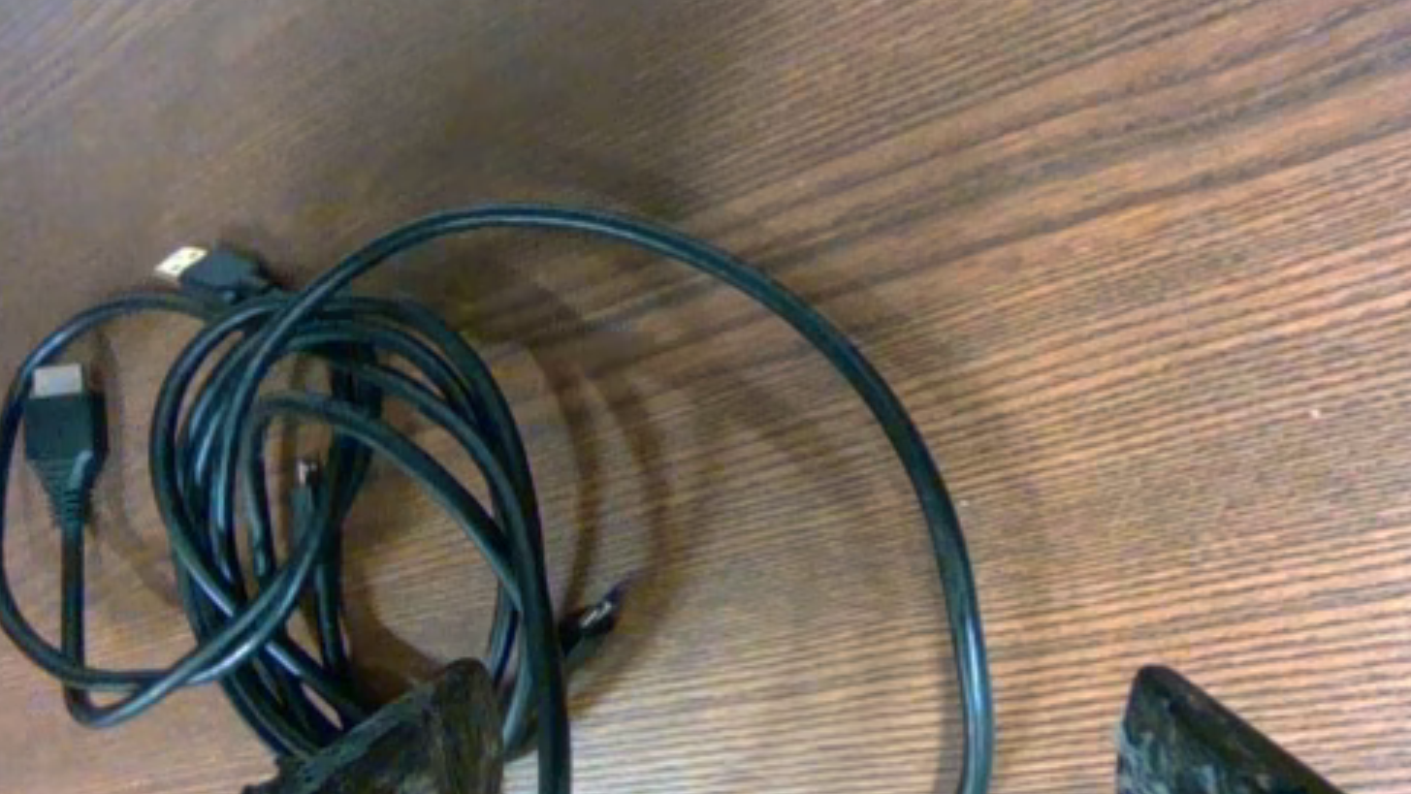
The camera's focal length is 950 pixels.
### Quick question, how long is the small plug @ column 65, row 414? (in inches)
2.1 in.

